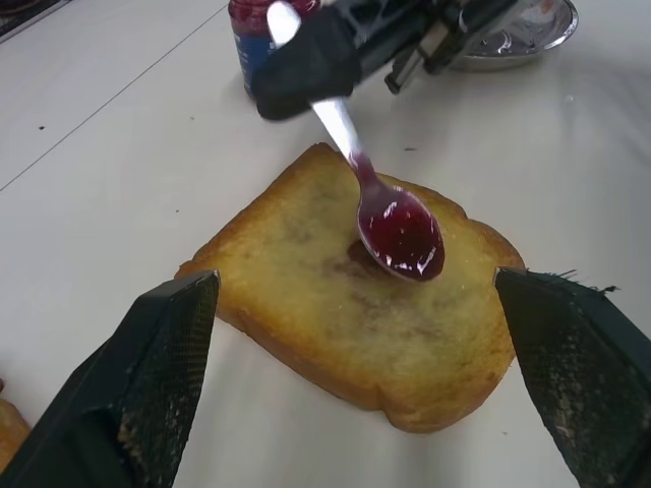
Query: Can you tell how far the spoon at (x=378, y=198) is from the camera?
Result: 0.161 m.
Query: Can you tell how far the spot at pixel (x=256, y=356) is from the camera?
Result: 0.189 m.
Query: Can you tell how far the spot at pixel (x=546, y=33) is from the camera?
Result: 0.298 m.
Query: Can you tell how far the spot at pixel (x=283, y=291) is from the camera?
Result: 0.171 m.
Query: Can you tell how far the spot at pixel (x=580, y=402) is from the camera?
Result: 0.071 m.
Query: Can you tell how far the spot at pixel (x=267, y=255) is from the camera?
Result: 0.184 m.
